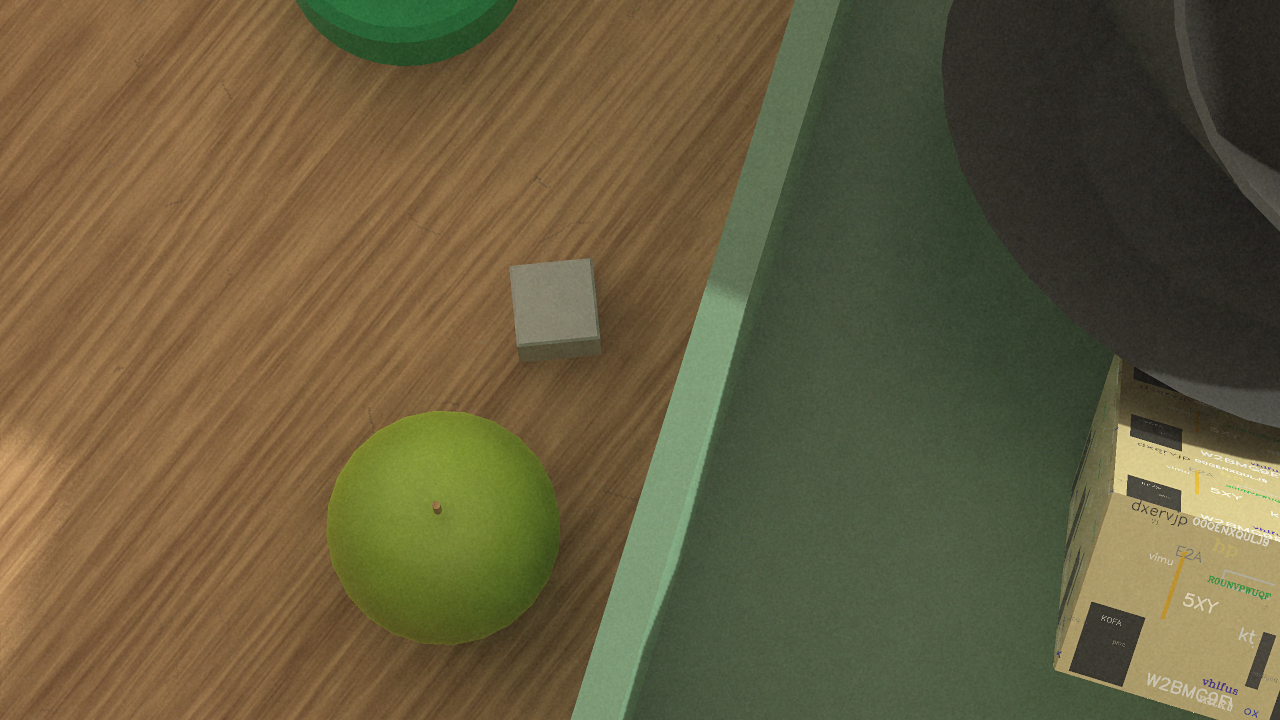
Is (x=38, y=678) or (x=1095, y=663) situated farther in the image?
(x=38, y=678)

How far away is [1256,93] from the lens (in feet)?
3.68

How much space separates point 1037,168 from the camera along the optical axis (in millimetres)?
1110

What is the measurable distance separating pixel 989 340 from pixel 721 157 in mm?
107

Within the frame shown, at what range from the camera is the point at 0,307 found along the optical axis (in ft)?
3.95

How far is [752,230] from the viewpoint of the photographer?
3.559ft

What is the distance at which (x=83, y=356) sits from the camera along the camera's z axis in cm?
120.0

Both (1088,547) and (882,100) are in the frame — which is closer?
(1088,547)

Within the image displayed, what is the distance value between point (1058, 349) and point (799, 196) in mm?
99

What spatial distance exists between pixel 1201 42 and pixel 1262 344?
95 millimetres

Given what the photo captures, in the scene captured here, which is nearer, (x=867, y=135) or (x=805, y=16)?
(x=805, y=16)

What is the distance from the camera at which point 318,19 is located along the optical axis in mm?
1199

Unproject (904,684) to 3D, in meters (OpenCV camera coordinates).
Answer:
(0.085, 0.104, 1.175)

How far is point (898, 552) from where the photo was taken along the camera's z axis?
3.883 ft

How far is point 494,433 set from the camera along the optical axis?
44.95 inches

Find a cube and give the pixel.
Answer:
(555, 310)

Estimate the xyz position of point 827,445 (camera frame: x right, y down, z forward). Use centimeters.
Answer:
(6.1, 2.8, 119.1)

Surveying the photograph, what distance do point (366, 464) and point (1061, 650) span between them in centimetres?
23.3
